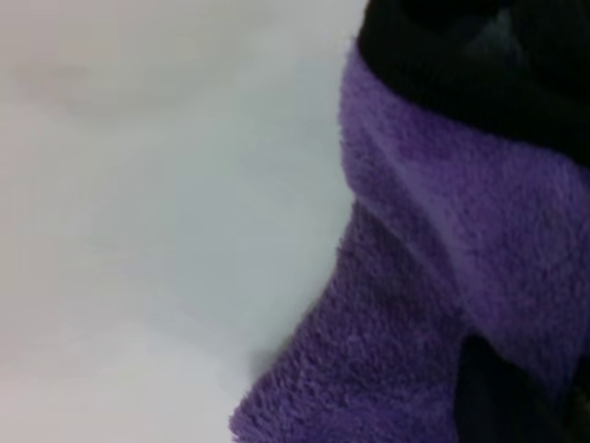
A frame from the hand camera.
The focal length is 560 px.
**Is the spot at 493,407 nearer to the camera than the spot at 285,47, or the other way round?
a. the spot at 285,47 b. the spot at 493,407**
b

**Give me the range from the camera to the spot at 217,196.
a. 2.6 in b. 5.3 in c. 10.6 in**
b

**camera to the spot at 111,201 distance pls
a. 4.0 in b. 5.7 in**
b

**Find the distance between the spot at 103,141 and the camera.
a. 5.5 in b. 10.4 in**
a

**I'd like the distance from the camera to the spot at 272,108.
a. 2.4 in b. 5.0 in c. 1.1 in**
b

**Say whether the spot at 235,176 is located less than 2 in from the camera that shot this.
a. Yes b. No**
b

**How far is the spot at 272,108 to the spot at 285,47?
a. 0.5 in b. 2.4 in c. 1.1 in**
a

